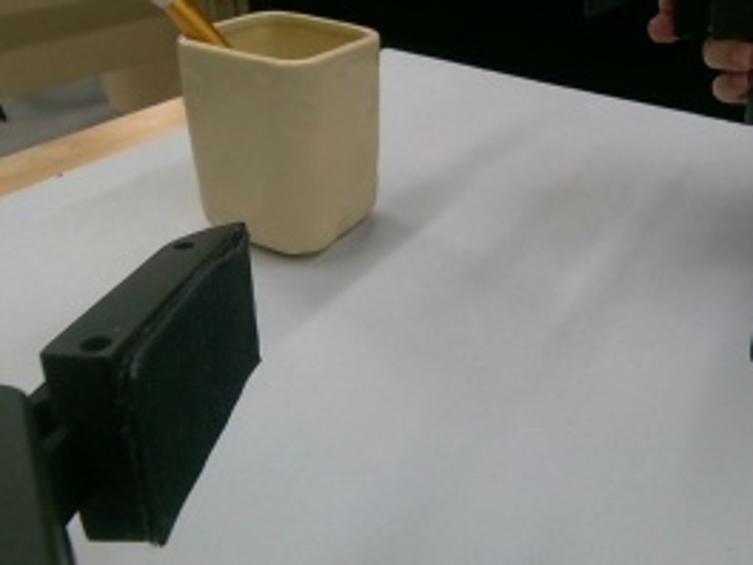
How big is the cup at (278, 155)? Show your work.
Actual size ≈ 13.8 cm
Endpoints: (278, 12), (278, 249)
Apparent size = 249 - 12 = 237 px
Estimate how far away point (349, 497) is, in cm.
22.3
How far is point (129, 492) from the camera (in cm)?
6.5
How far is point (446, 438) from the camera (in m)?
0.249
